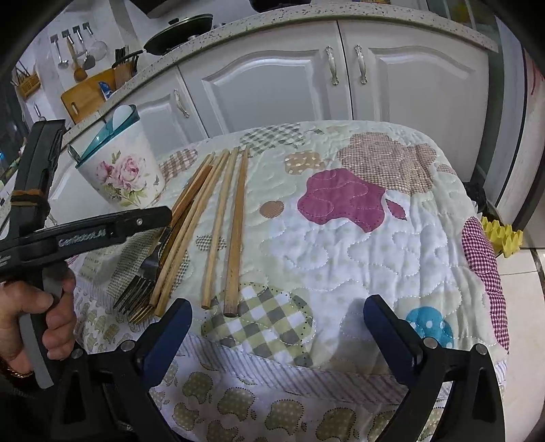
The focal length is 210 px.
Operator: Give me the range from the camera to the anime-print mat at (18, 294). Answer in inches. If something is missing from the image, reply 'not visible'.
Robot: not visible
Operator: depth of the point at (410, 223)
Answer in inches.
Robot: approx. 5.2 in
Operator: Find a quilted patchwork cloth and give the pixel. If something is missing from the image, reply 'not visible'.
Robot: (340, 238)
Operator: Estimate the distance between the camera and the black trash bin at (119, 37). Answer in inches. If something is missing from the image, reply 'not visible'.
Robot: not visible
